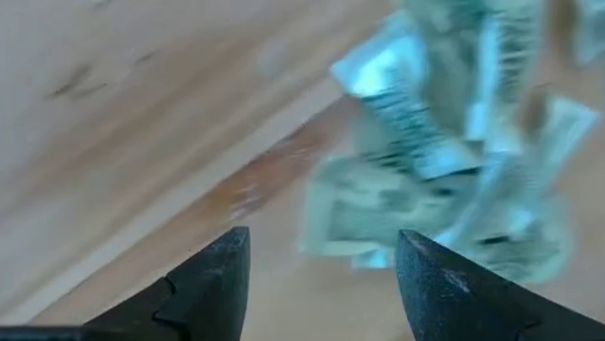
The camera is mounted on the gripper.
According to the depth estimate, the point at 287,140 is 14 centimetres from the camera.
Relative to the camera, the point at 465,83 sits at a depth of 14 centimetres.
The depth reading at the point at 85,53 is 11 centimetres.
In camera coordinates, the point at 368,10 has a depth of 13 centimetres.
